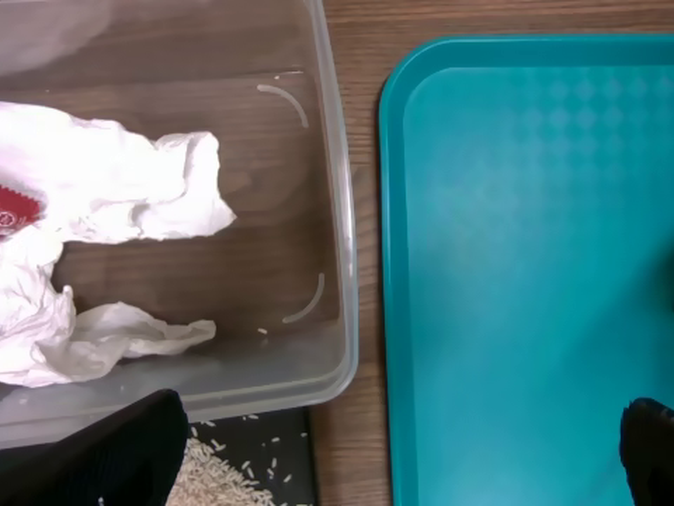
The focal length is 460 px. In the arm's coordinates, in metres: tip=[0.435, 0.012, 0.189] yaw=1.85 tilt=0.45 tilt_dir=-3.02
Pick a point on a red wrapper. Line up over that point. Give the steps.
Red wrapper: at (6, 210)
Spot straight below the gripper: (380, 305)
Gap right in the image ≈ -0.193 m
Gap up in the image ≈ 0.052 m
Image right, in the arm's axes = (cos(yaw), sin(yaw)) = (cos(1.85), sin(1.85)) = (-0.276, 0.961)
Image up, in the arm's axes = (-sin(yaw), cos(yaw)) = (-0.961, -0.276)
Move = gap right × image right + gap up × image up = -0.193 × (-0.276, 0.961) + 0.052 × (-0.961, -0.276) = (0.003, -0.200) m
Goal = tip + move = (0.435, 0.012) + (0.003, -0.200) = (0.438, -0.188) m
Distance to move = √(0.003² + (-0.200)²) = 0.200 m
Lined up already (within 0.02 m)? 0.200 ≥ 0.02, so no
